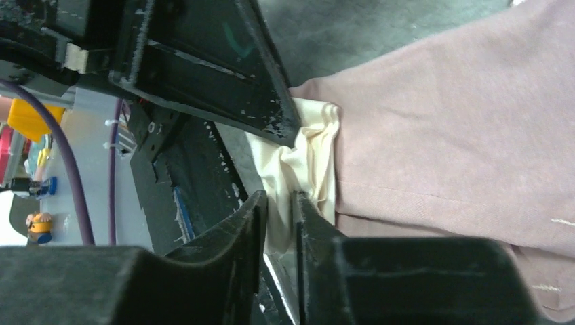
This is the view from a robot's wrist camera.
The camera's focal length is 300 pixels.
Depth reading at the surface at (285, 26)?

About 18.7 centimetres

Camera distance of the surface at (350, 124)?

About 14.3 centimetres

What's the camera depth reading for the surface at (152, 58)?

About 12.6 centimetres

